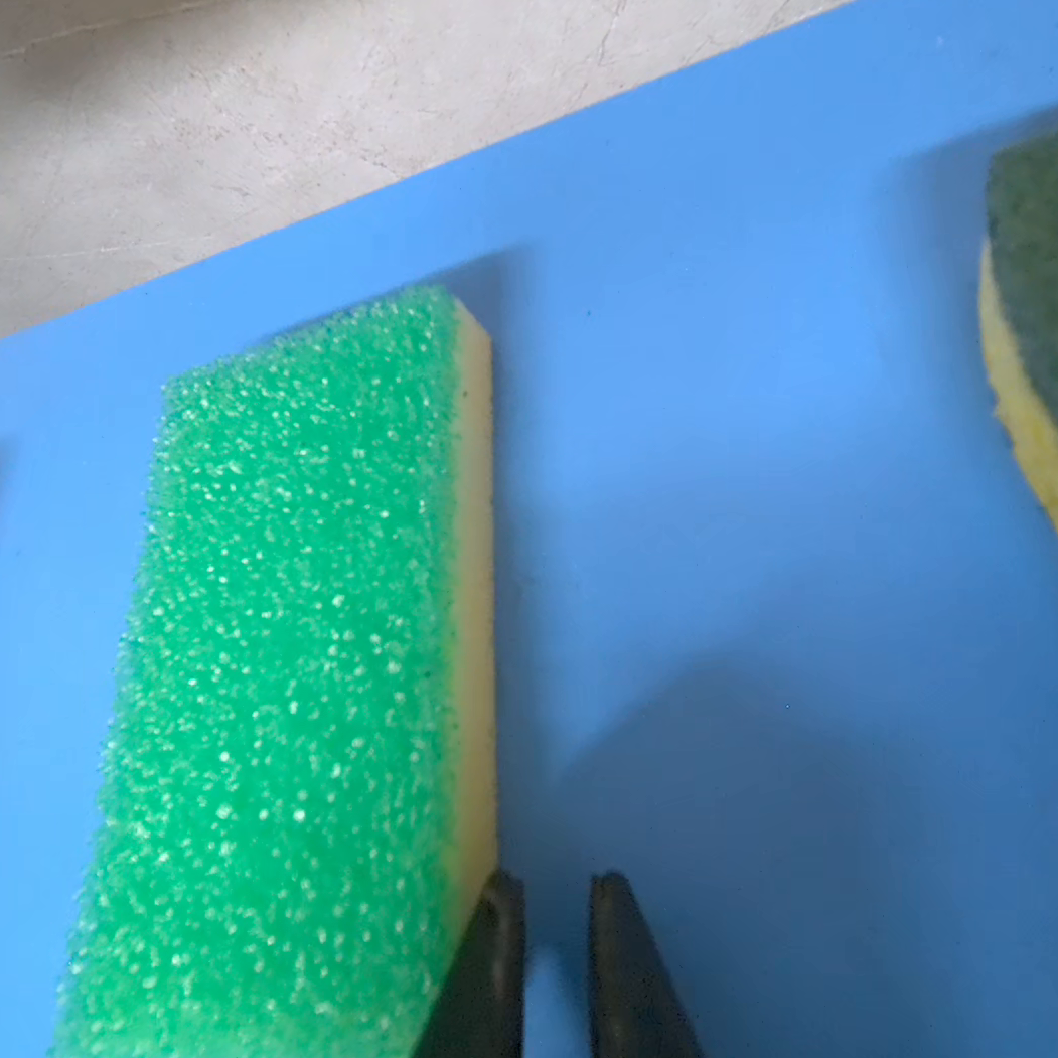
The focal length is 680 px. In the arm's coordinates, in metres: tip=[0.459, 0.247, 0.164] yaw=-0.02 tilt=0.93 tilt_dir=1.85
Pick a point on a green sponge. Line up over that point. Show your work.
Green sponge: at (299, 789)
Going straight down, the gripper lands at: (568, 897)
Gap right in the picture ≈ -0.035 m
Gap up in the picture ≈ 0.014 m
Picture right, in the arm's axes = (cos(yaw), sin(yaw)) = (cos(-0.02), sin(-0.02)) = (1.000, -0.020)
Picture up, in the arm's axes = (-sin(yaw), cos(yaw)) = (0.020, 1.000)
Move = gap right × picture right + gap up × picture up = -0.035 × (1.000, -0.020) + 0.014 × (0.020, 1.000) = (-0.035, 0.015) m
Goal = tip + move = (0.459, 0.247) + (-0.035, 0.015) = (0.424, 0.262) m
Length of the move = √((-0.035)² + 0.015²) = 0.038 m
Already lined up (within 0.02 m)? 0.038 ≥ 0.02, so no
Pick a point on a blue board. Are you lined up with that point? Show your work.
Blue board: at (836, 714)
Going straight down, the gripper lands at: (568, 897)
Gap right in the picture ≈ 0.041 m
Gap up in the picture ≈ 0.023 m
Picture right, in the arm's axes = (cos(yaw), sin(yaw)) = (cos(-0.02), sin(-0.02)) = (1.000, -0.020)
Picture up, in the arm's axes = (-sin(yaw), cos(yaw)) = (0.020, 1.000)
Move = gap right × picture right + gap up × picture up = 0.041 × (1.000, -0.020) + 0.023 × (0.020, 1.000) = (0.041, 0.022) m
Goal = tip + move = (0.459, 0.247) + (0.041, 0.022) = (0.500, 0.269) m
Length of the move = √(0.041² + 0.022²) = 0.047 m
Lined up (within 0.02 m)? 0.047 ≥ 0.02, so no
